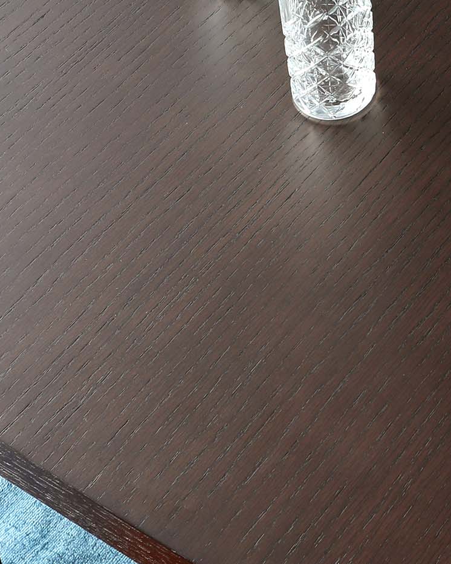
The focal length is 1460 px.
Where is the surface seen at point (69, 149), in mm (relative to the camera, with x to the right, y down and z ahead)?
(-112, -95, 1040)

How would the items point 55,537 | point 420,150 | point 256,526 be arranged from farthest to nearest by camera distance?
point 55,537, point 420,150, point 256,526

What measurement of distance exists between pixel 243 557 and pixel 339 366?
5.5 inches

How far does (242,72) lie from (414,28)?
5.3 inches

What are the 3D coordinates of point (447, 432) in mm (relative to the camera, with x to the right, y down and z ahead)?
(132, 89, 878)

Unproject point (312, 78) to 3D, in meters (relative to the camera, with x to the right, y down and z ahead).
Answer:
(0.06, -0.14, 1.02)

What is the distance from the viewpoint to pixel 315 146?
103cm

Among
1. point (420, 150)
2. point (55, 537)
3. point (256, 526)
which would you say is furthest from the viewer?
point (55, 537)

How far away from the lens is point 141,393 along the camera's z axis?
2.98 ft

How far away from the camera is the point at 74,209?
100cm

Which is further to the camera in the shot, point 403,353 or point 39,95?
point 39,95

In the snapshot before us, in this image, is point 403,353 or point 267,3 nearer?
point 403,353

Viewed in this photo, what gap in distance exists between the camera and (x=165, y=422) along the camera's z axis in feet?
2.94

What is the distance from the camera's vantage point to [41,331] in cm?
94

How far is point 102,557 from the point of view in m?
1.67

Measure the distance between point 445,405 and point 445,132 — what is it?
225 mm

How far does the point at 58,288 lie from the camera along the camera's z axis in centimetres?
96

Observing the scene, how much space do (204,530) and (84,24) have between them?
45 centimetres

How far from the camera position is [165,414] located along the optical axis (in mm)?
899

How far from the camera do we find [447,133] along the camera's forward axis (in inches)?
40.3

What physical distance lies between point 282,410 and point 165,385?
7 centimetres

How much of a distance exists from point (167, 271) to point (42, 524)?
80 centimetres

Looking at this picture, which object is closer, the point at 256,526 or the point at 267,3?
the point at 256,526
